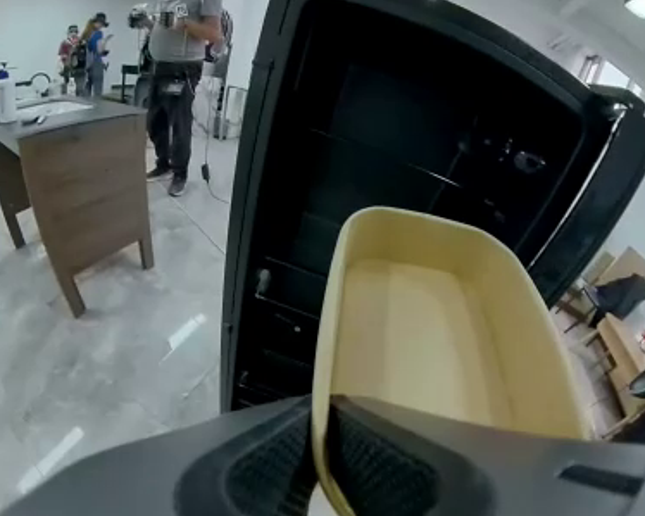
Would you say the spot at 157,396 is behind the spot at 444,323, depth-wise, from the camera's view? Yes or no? yes
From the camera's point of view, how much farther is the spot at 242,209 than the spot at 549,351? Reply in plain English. The spot at 242,209 is more remote from the camera than the spot at 549,351 by 0.199m.
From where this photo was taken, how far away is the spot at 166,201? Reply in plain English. Seen from the camera, the spot at 166,201 lies at a depth of 1.718m.
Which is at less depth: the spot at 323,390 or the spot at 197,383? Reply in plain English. Of the spot at 323,390 and the spot at 197,383, the shallower in depth is the spot at 323,390.
